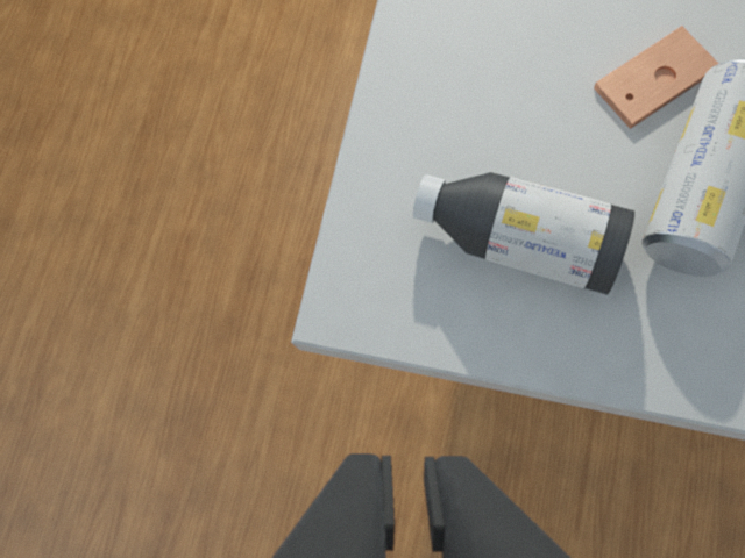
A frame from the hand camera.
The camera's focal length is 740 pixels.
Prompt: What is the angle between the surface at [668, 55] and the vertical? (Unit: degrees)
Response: 90 degrees

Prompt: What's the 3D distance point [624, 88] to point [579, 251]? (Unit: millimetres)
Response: 147 millimetres

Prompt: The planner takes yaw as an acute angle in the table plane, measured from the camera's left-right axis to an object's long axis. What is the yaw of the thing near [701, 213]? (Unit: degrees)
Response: 66 degrees

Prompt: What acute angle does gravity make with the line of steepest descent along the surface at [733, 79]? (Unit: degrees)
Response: 64 degrees

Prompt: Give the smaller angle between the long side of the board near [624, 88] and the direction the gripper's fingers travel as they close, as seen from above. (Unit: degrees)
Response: 35 degrees

